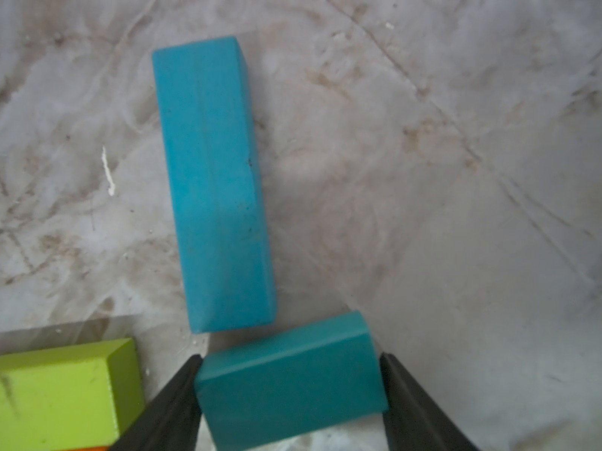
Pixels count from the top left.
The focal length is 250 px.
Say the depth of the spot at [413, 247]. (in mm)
97 millimeters
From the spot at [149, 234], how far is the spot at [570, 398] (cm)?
17.0 centimeters
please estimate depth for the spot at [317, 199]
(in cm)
9.6 centimeters
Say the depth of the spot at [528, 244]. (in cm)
9.6 centimeters
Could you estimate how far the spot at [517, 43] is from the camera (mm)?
93 millimeters
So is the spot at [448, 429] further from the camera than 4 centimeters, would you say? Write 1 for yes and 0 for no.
1
